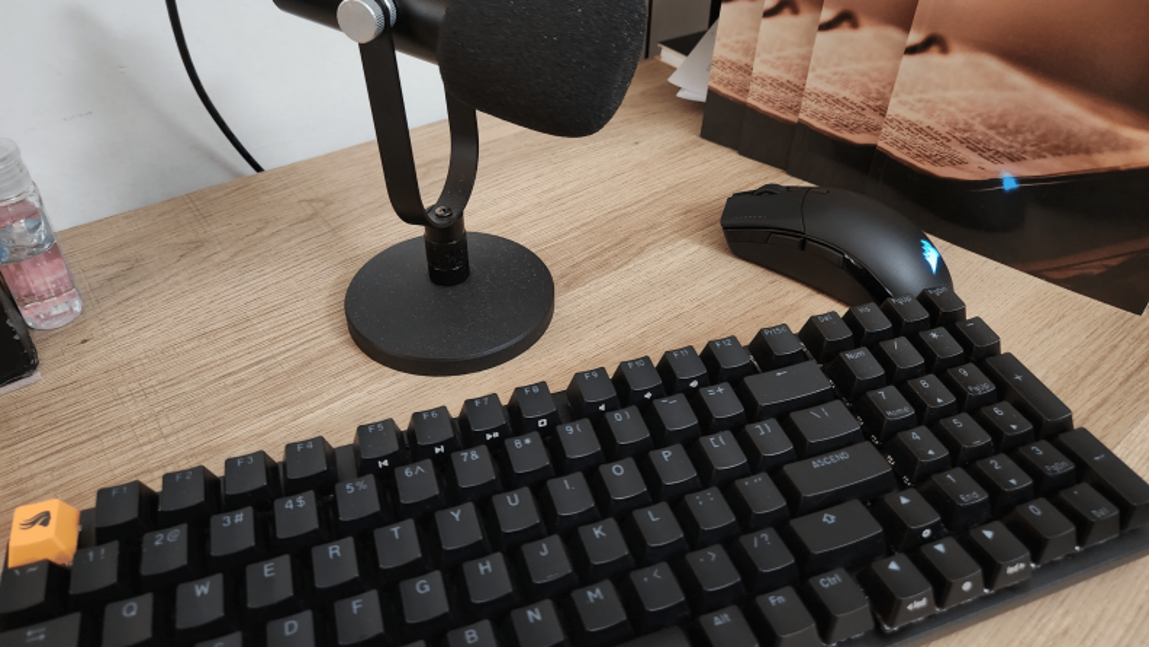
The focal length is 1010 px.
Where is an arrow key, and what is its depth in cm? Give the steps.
Location: (898, 591)
Edges: (874, 563), (921, 617)
Span in pixels = sqrt((921 - 874)**2 + (617 - 563)**2) = 72 px
Physical span ~ 2.1 cm
Distance = focal length * physical span / span in pixels = 1010 * 2.1 / 72 = 29.5 cm
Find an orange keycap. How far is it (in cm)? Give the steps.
Location: (44, 533)
Edges: (9, 551), (79, 514)
Span in pixels = sqrt((79 - 9)**2 + (551 - 514)**2) = 79 px
Physical span ~ 2.3 cm
Distance = focal length * physical span / span in pixels = 1010 * 2.3 / 79 = 29.4 cm
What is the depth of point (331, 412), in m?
0.37
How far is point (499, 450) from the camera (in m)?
0.32
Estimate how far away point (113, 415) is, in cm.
36.3
